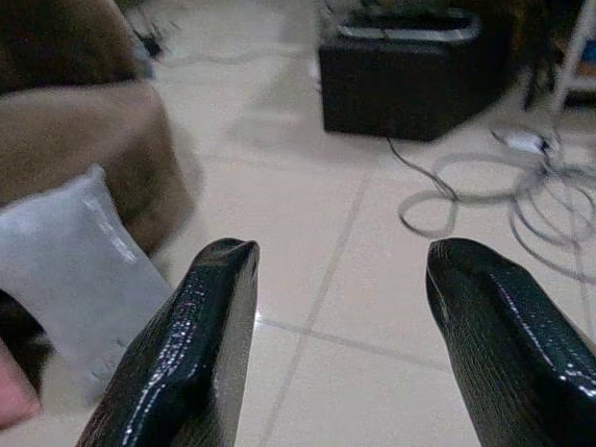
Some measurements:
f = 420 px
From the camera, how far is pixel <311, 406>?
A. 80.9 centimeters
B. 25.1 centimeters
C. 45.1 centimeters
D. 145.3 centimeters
A.
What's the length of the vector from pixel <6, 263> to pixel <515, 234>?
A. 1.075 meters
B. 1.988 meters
A.
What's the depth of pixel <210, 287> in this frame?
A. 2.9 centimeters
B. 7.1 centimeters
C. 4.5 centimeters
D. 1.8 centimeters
B.
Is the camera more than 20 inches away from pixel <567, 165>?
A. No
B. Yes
B.
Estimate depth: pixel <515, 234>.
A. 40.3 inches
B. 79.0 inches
A.
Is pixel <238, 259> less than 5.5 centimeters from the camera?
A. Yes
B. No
B.
